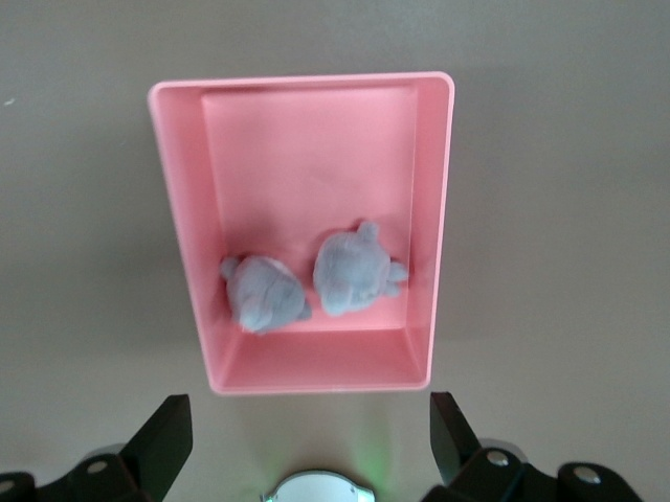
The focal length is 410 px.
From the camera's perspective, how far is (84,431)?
611 mm

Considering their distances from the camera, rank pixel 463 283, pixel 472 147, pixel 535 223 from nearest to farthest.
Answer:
1. pixel 472 147
2. pixel 535 223
3. pixel 463 283

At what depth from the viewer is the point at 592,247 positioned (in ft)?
1.57

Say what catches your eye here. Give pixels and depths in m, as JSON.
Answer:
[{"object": "pink bin", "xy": [305, 157], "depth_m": 0.434}]

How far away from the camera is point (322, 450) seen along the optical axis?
0.63 metres

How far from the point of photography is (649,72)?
1.305 feet

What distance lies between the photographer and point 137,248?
48.0 centimetres

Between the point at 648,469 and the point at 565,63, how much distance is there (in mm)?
656

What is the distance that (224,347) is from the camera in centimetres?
48.1

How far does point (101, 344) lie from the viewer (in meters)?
0.54

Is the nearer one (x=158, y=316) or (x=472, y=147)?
(x=472, y=147)

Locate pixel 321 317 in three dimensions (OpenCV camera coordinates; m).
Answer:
(-0.020, 0.084, 0.525)

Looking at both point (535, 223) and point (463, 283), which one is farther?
point (463, 283)

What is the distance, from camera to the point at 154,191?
450 millimetres

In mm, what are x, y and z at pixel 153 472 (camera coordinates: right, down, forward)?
(-55, 65, 119)

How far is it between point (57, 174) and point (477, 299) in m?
0.51

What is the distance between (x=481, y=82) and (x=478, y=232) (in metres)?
0.17

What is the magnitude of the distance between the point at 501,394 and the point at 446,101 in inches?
17.37
